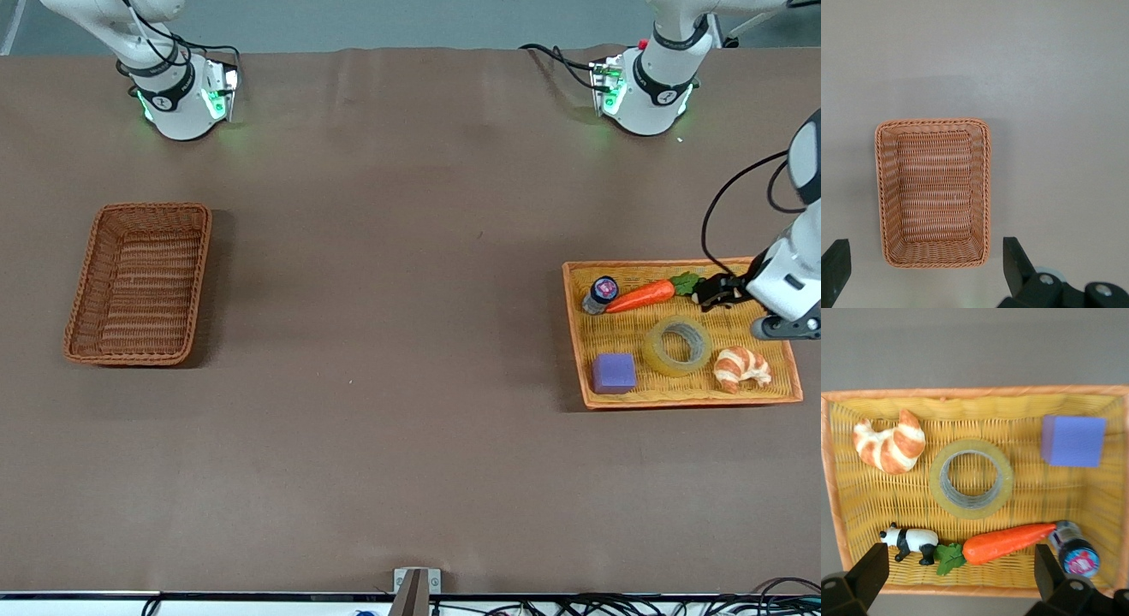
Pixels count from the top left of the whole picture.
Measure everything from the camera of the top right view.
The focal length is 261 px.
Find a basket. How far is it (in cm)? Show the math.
Pixel: (934, 193)
Endpoints: (932, 119), (934, 267)
Span in pixels = sqrt((934 - 932)^2 + (267 - 119)^2) = 148 px
Actual span: about 34.1 cm
Distance from the camera = focal length * actual span / span in pixels = 261 * 34.1 / 148 = 60.1 cm
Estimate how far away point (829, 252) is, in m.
0.13
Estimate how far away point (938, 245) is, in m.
0.64
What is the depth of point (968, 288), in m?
0.66
